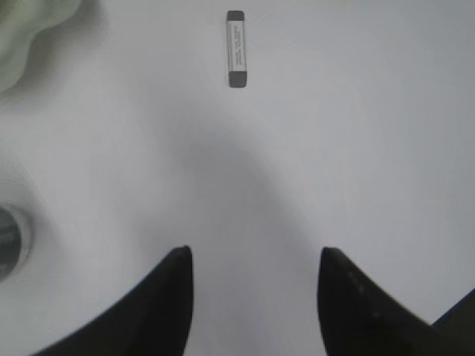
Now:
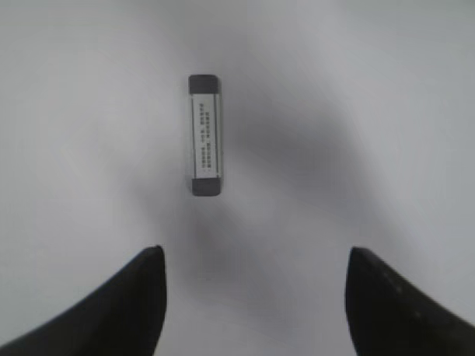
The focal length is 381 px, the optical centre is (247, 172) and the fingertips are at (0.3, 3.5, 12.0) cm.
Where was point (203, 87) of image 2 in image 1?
[236, 16]
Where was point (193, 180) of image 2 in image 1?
[230, 73]
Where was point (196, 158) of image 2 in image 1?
[232, 59]
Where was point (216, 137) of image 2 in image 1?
[244, 46]
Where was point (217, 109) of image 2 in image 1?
[244, 30]
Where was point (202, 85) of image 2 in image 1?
[235, 15]
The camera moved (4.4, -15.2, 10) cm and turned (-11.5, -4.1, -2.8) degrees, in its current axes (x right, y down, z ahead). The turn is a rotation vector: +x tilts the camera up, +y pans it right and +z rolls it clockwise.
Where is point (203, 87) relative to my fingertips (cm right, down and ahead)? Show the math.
Same point in image 1: (236, 16)
Lens distortion: small
With the camera's turn undone = (236, 16) rotated by (11.5, 4.1, 2.8) degrees = (274, -83)
Shift in y = -83 - 87 = -170 px
Pixels from centre = -83 - 172 = -255 px
Depth = (focal length · move down - pixels from centre · move ahead) / shift = (381 · (-15.2) - (-255) · 10) / (-170) = (-5791.2 - (-2550)) / (-170) = -3241.2 / (-170) = 19.1 cm
Right of the camera = (x - centre x) · depth / focal length = (203 - 247) · 19.1 / 381 = -2.2 cm
Down from the camera = (y - centre y) · depth / focal length = (87 - 172) · 19.1 / 381 = -4.3 cm
From the fingertips = (right, down, depth) - fingertips = (-2.2, -4.3, 19.1) - (0.3, 3.5, 12.0) = (-2.5, -7.8, 7.1) cm
Would the fingertips close on that exact spot? no
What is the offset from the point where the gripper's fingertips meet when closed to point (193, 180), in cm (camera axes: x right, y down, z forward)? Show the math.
Same point in image 1: (230, 73)
Lens distortion: small
With the camera's turn undone = (230, 73) rotated by (11.5, 4.1, 2.8) degrees = (264, -14)
Shift in y = -14 - 180 = -194 px
Pixels from centre = -14 - 172 = -186 px
Depth = (focal length · move down - pixels from centre · move ahead) / shift = (381 · (-15.2) - (-186) · 10) / (-194) = (-5791.2 - (-1860)) / (-194) = -3931.2 / (-194) = 20.3 cm
Right of the camera = (x - centre x) · depth / focal length = (193 - 247) · 20.3 / 381 = -2.9 cm
Down from the camera = (y - centre y) · depth / focal length = (180 - 172) · 20.3 / 381 = 0.4 cm
From the fingertips = (right, down, depth) - fingertips = (-2.9, 0.4, 20.3) - (0.3, 3.5, 12.0) = (-3.2, -3.1, 8.3) cm
Would the fingertips close on that exact spot? no
